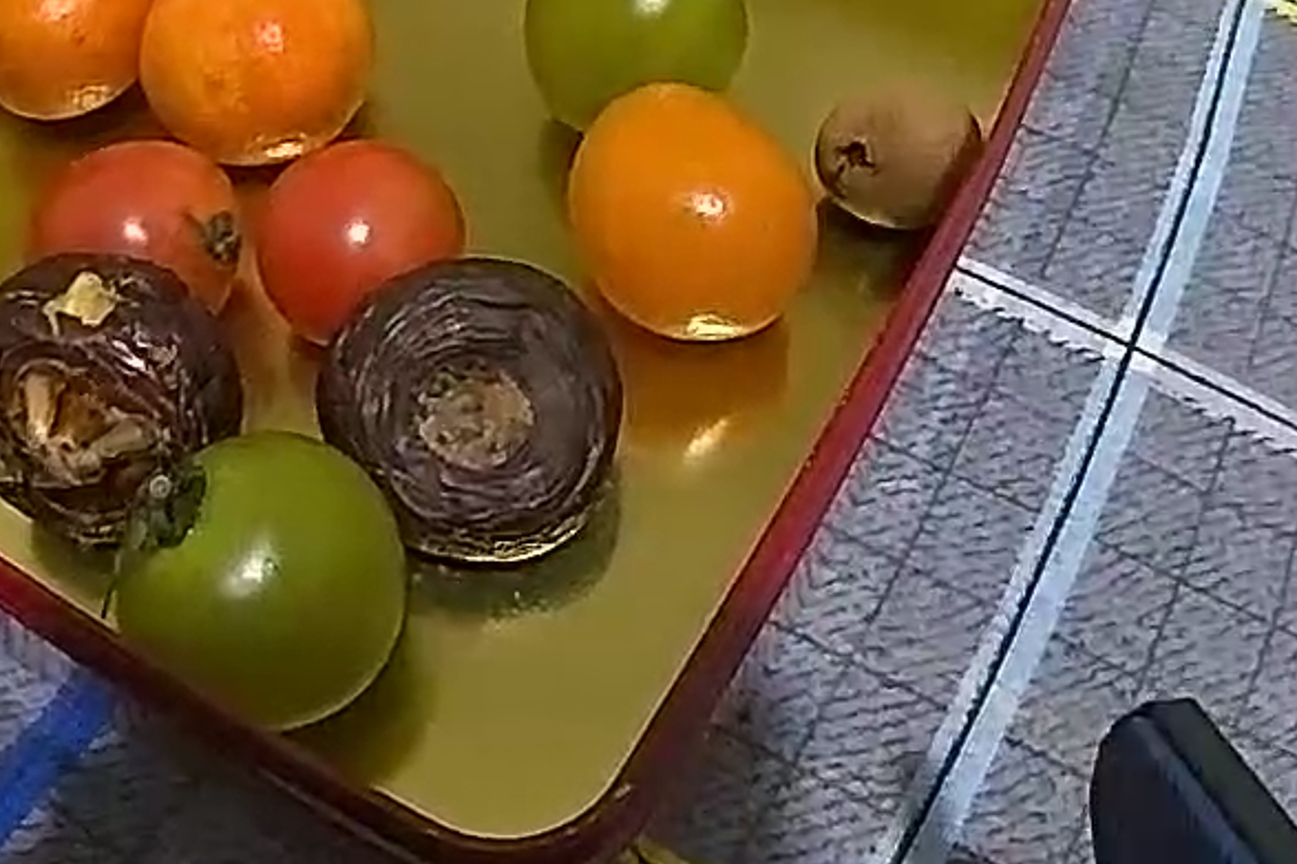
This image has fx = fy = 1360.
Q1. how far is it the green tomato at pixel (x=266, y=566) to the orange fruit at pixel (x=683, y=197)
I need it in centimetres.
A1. 7.6 cm.

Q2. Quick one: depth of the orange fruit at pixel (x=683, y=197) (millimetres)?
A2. 184 mm.

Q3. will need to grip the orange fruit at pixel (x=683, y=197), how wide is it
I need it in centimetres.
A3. 3.7 cm.

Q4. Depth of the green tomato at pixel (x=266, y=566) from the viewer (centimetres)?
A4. 14.8 cm.

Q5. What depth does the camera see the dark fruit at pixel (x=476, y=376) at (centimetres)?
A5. 17.4 cm.

